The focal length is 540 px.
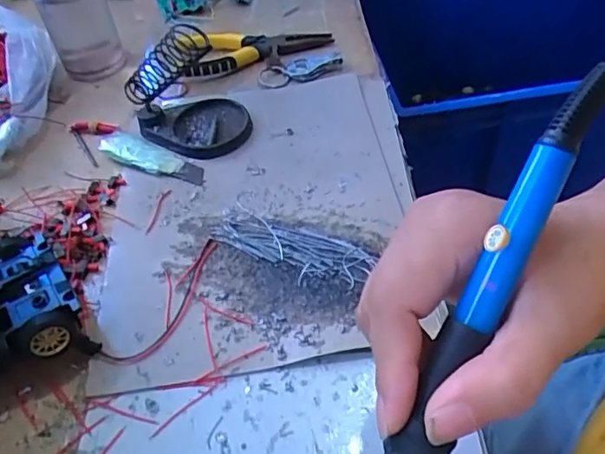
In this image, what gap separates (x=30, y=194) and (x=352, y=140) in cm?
26.0

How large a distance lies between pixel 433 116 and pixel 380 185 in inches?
8.40

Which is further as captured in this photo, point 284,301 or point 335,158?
point 335,158

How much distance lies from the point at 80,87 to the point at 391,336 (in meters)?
0.475

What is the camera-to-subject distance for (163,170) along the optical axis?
0.437m

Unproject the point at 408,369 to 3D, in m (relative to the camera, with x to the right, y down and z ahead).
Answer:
(0.035, 0.046, 0.177)

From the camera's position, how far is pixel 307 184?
0.411 meters

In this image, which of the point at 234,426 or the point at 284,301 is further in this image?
the point at 284,301

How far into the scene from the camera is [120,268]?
1.236 feet

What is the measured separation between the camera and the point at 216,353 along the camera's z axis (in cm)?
32.2

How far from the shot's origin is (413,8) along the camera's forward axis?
84.6 centimetres

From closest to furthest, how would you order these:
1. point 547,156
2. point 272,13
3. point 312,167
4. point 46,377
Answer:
point 547,156, point 46,377, point 312,167, point 272,13

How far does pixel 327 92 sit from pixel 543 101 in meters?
0.259

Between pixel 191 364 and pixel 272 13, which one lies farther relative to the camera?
pixel 272 13

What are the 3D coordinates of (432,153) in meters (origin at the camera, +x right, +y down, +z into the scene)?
(0.149, -0.084, 0.620)

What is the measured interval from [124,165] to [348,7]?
325 mm

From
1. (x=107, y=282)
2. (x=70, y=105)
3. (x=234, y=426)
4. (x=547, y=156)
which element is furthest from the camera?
(x=70, y=105)

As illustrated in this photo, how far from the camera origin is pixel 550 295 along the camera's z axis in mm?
179

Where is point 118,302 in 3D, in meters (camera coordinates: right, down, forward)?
(-0.121, 0.050, 0.357)

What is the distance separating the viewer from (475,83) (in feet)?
3.245

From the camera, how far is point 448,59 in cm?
94.0

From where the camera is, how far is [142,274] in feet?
1.216

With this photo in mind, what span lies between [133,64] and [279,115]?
0.607ft
